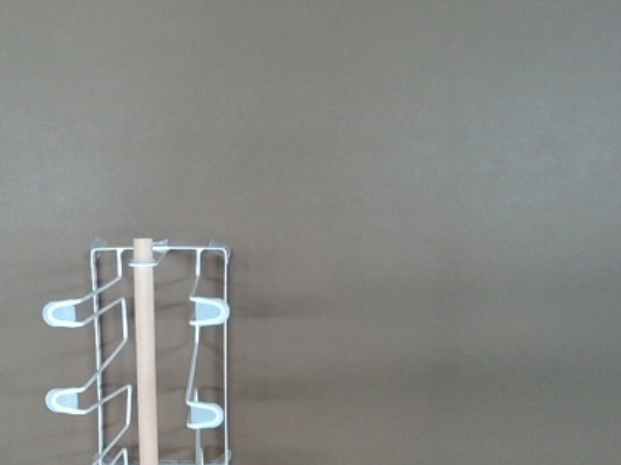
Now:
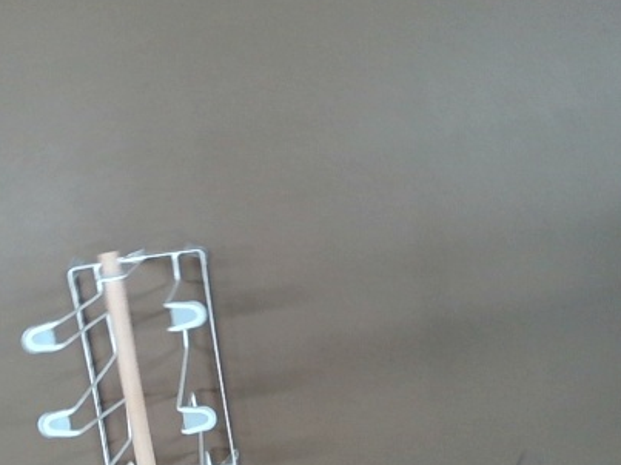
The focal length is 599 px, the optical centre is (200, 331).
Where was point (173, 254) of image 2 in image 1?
[197, 249]
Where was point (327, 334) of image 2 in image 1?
[336, 350]
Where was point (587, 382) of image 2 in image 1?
[580, 432]
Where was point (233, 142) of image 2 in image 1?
[272, 147]
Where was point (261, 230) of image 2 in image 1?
[286, 238]
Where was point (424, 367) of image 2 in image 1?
[425, 395]
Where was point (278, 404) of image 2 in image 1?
[277, 411]
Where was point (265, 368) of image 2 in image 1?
[270, 374]
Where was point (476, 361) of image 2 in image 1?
[477, 396]
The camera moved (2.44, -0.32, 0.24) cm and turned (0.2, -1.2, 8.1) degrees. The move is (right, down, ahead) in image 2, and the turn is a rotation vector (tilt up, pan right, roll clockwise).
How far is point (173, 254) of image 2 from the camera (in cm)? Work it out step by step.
In image 1: (197, 249)
Lens distortion: small
Corrected for the turn = (197, 249) rotated by (-0.2, 1.2, -8.1) degrees = (198, 251)
Disparity in x = 198 − 173 = 25 px
Pixels from centre = 198 − 200 = -2 px
Depth = (focal length × move right − pixels from centre × move ahead) ÷ disparity = (599 × 2.44 − (-2) × 0.24) ÷ 25 = (1461.56 − (-0.48)) ÷ 25 = 1462.04 ÷ 25 = 58.5 cm
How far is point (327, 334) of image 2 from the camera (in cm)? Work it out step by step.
In image 1: (336, 350)
Lens distortion: small
Corrected for the turn = (336, 350) rotated by (-0.2, 1.2, -8.1) degrees = (351, 332)
Disparity in x = 351 − 327 = 24 px
Pixels from centre = 351 − 200 = 151 px
Depth = (focal length × move right − pixels from centre × move ahead) ÷ disparity = (599 × 2.44 − 151 × 0.24) ÷ 24 = (1461.56 − 36.24) ÷ 24 = 1425.32 ÷ 24 = 59.4 cm
